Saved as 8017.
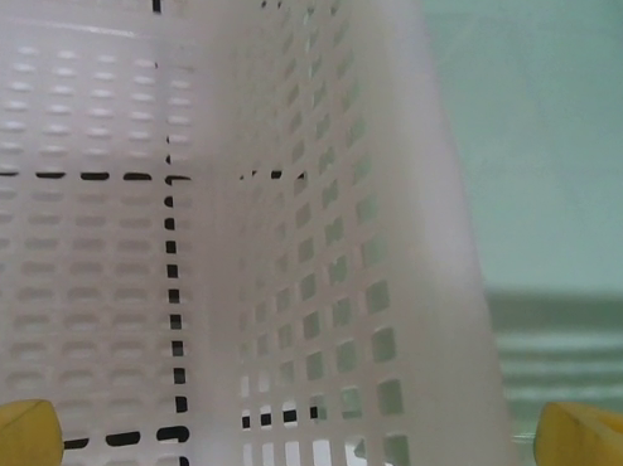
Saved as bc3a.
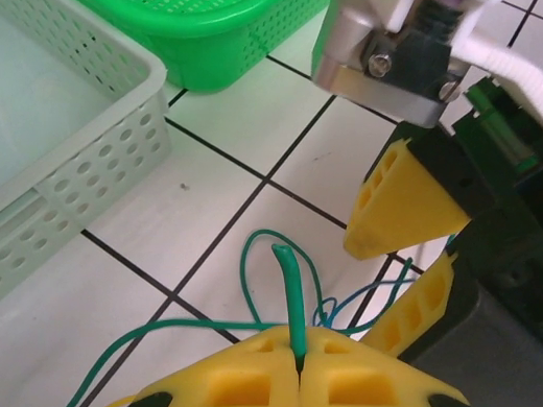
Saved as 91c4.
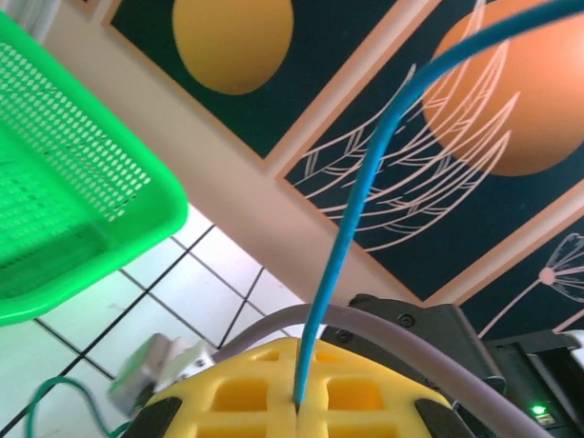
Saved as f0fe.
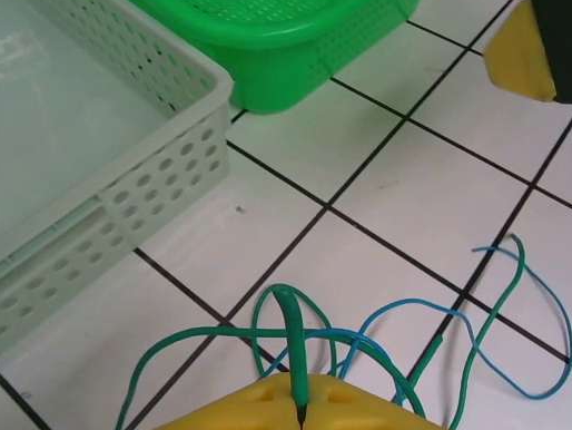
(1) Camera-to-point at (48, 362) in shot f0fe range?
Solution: 241 mm
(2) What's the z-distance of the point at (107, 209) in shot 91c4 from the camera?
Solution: 411 mm
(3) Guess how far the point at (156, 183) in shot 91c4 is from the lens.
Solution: 394 mm
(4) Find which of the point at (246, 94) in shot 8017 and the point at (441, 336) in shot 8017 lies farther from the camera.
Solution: the point at (246, 94) in shot 8017
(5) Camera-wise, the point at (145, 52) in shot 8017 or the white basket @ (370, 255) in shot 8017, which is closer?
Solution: the white basket @ (370, 255) in shot 8017
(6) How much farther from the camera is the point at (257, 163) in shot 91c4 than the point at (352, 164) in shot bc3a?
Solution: 295 mm
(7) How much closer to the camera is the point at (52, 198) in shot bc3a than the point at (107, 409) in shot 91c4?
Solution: 68 mm
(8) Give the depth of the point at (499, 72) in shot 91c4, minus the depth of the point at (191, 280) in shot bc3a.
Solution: 228 mm
